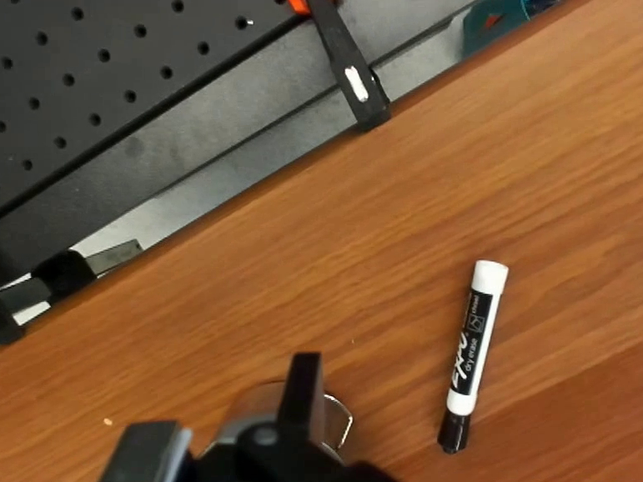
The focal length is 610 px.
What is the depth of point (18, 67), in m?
0.355
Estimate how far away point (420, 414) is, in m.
0.389
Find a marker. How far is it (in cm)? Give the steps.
Pixel: (473, 343)
Edges: (446, 452), (493, 261)
Apparent size = √((493 − 446)² + (452 − 261)²) = 197 px
Real size ≈ 12.4 cm
Distance = focal length × real size ÷ apparent size = 610 × 12.4 ÷ 197 = 38.4 cm
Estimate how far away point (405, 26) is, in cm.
34.2
